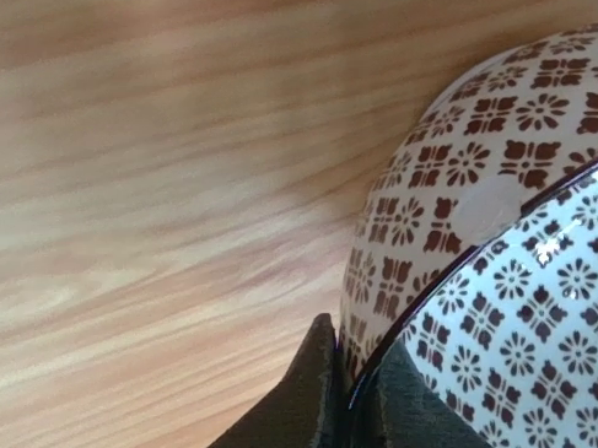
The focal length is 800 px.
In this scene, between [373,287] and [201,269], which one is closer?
[373,287]

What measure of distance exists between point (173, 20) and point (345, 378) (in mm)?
64

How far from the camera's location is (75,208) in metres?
0.148

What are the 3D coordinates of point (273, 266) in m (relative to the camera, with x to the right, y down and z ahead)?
(-0.005, 0.010, 0.177)

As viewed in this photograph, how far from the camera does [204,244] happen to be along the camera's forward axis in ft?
0.542

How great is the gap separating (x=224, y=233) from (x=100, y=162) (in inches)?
1.25

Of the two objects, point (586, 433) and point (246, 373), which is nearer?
point (586, 433)

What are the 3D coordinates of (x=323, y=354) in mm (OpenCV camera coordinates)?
(4, 20, 121)

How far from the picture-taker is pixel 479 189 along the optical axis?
109 mm

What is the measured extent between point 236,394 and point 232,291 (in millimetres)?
38

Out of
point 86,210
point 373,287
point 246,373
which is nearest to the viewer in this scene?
point 373,287

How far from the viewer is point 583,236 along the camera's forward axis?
17.0cm

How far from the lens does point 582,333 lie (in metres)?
0.173

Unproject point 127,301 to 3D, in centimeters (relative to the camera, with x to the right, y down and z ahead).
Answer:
(-3.5, 1.6, 16.8)

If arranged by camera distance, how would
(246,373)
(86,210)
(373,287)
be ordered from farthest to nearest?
(246,373)
(86,210)
(373,287)

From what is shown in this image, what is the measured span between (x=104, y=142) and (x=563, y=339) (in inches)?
4.12

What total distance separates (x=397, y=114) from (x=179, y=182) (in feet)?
0.149

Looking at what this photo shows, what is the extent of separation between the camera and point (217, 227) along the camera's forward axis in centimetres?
16.4

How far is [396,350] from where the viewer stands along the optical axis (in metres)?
0.122

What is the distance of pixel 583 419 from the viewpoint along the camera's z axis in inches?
6.71

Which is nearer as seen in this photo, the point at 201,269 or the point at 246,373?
the point at 201,269

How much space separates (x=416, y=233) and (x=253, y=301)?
0.243 feet

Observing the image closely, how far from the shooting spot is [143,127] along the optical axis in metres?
0.142
